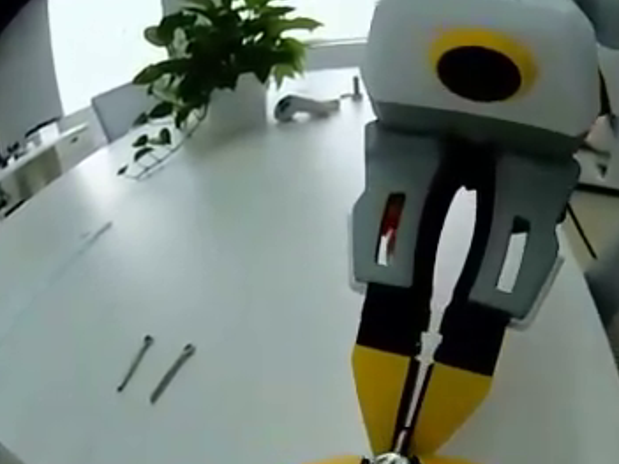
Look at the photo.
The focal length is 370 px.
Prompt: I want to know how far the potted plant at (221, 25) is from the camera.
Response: Close to 71.2 cm.

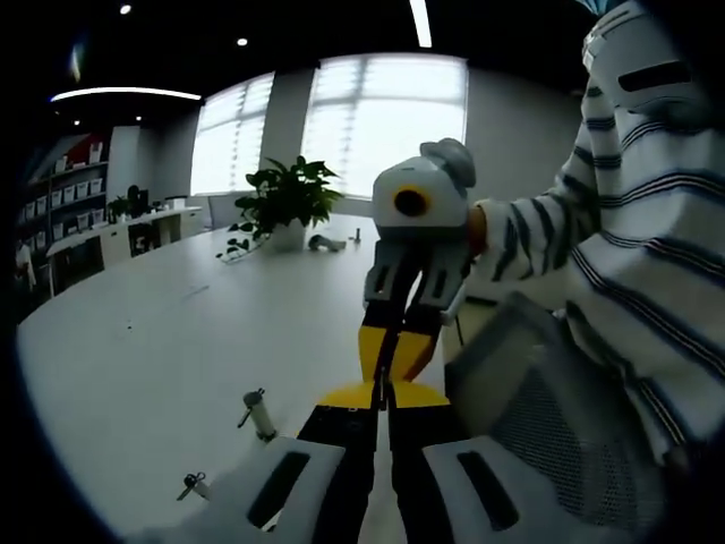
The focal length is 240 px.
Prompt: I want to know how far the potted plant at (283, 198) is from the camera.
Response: Close to 79.5 cm.

